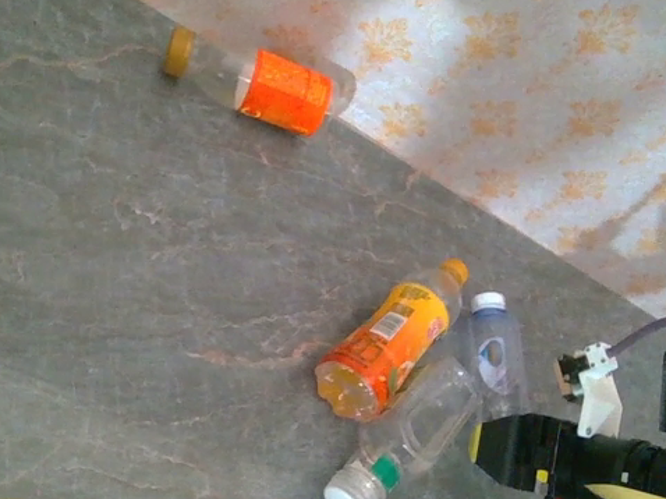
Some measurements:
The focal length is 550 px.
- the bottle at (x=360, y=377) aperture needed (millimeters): 54
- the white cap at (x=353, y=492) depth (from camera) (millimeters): 403
